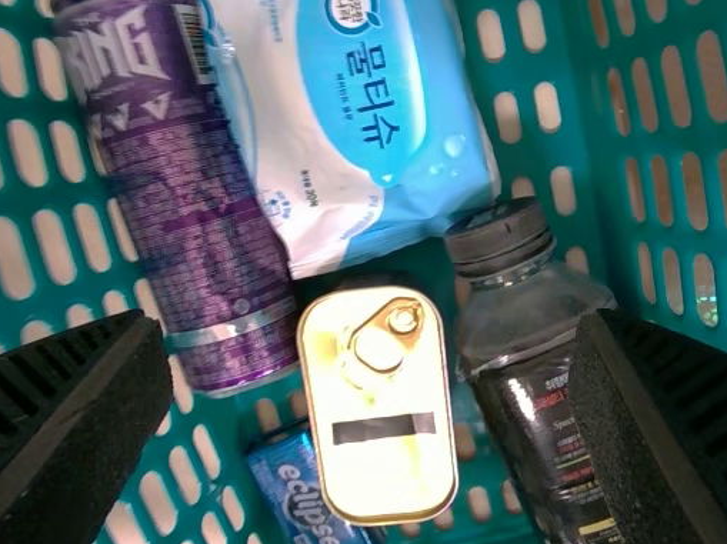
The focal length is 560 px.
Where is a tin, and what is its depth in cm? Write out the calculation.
Position in the image: (379, 436)
Opposite edges: (310, 413), (449, 398)
Size in pixels = √((449 − 310)² + (413 − 398)²) = 140 px
Actual size ≈ 5.7 cm
Depth = focal length × actual size ÷ size in pixels = 560 × 5.7 ÷ 140 = 22.8 cm
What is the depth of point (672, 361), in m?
0.095
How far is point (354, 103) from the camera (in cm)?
21.1
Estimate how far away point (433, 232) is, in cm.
23.6
